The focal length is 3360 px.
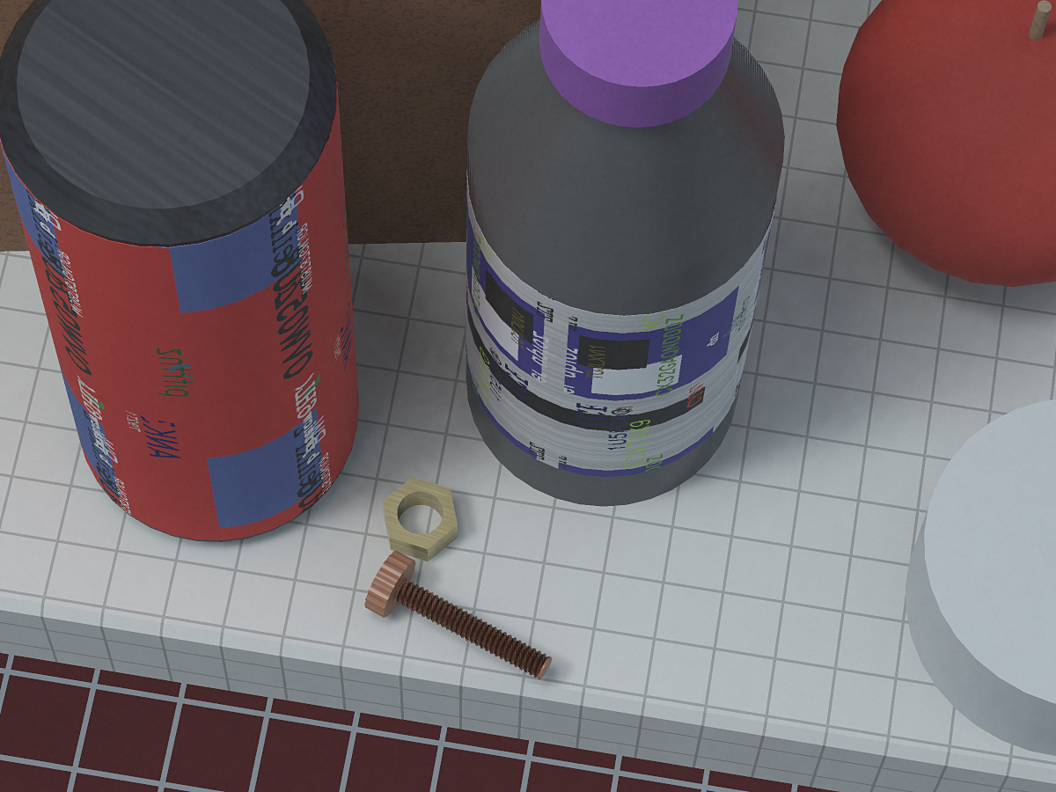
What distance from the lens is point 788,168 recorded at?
0.663m

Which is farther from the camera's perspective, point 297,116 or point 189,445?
point 189,445

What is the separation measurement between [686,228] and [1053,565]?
0.360 ft

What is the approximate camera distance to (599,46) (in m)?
0.509

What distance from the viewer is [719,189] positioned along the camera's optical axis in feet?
1.761

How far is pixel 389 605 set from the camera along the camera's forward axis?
2.030 ft

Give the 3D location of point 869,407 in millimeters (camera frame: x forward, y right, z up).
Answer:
(643, 65, -2)

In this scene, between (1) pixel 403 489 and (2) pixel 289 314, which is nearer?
(2) pixel 289 314

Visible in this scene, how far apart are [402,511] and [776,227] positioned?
0.094 m

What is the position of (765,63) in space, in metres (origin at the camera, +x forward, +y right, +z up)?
(0.673, 0.047, 0.066)

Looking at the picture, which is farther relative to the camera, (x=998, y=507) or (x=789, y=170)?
(x=789, y=170)

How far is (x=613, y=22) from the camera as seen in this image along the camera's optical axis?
0.511 metres

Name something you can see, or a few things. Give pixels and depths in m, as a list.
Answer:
- can (189, 250): 0.513 m
- bolt (448, 615): 0.617 m

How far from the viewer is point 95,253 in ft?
1.697

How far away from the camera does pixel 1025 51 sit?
606 millimetres

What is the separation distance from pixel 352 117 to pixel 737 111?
9.8cm

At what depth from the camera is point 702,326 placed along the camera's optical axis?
569 mm

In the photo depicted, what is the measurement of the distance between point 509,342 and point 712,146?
0.069m
